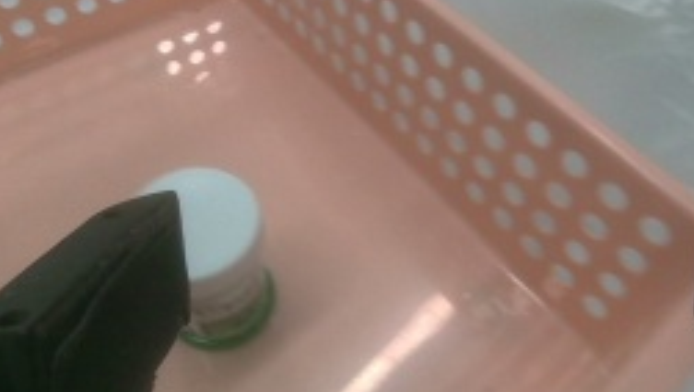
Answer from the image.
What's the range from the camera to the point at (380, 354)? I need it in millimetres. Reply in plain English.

The distance from the camera to the point at (380, 354) is 217 mm.

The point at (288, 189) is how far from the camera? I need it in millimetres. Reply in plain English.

From where the picture was taken, the point at (288, 189) is about 257 mm away.

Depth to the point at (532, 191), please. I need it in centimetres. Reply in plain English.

In this image, the depth of the point at (532, 191) is roughly 20 cm.

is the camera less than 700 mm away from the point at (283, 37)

yes

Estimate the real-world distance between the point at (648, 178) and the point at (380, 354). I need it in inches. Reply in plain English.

The Euclidean distance from the point at (648, 178) to the point at (380, 354) measures 4 in.

